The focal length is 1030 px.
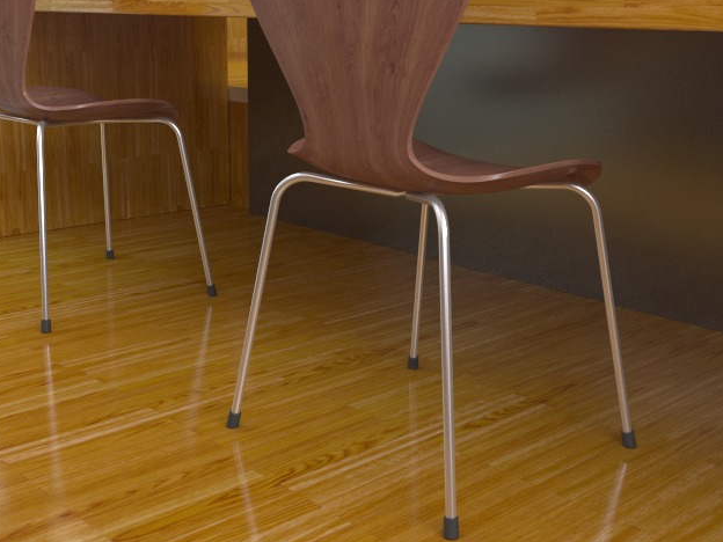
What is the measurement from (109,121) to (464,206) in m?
0.79

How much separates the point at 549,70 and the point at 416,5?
41.5 inches

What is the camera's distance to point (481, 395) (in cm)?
157

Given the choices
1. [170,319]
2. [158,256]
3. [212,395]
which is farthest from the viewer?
[158,256]

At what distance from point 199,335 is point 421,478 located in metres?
0.67

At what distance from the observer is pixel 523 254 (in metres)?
2.20

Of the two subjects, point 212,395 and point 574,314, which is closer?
point 212,395

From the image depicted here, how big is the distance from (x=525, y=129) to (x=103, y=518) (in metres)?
1.29

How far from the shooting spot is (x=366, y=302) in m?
2.05

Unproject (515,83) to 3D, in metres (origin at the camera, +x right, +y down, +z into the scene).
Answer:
(0.32, -0.39, 2.14)

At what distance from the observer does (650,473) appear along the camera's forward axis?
4.34 feet

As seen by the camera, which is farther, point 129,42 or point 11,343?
point 129,42

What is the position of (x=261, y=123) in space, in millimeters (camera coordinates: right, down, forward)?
(-274, -404, 2798)

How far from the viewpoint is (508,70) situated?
2.15m

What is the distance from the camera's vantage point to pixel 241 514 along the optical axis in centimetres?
120

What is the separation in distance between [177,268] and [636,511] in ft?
4.36

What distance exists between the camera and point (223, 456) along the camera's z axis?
4.44 ft

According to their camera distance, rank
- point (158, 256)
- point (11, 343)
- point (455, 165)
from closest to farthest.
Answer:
1. point (455, 165)
2. point (11, 343)
3. point (158, 256)

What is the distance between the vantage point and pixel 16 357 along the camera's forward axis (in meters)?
1.71

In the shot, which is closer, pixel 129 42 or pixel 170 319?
pixel 170 319

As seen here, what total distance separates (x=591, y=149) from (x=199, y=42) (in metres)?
1.28

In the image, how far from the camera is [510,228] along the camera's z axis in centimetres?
222

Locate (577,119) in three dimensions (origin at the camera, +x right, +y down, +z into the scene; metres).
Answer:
(0.43, -0.30, 2.04)
